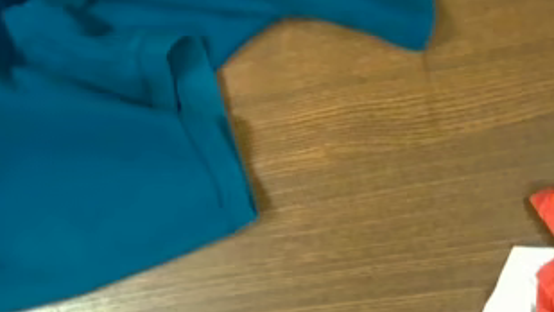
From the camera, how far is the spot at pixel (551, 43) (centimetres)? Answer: 36.6
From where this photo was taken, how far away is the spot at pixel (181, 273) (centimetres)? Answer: 38.0
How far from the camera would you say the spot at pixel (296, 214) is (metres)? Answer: 0.374
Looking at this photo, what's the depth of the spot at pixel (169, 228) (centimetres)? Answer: 38.5
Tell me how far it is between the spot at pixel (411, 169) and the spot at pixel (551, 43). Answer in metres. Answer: 0.124
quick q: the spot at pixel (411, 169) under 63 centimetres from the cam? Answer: Yes.
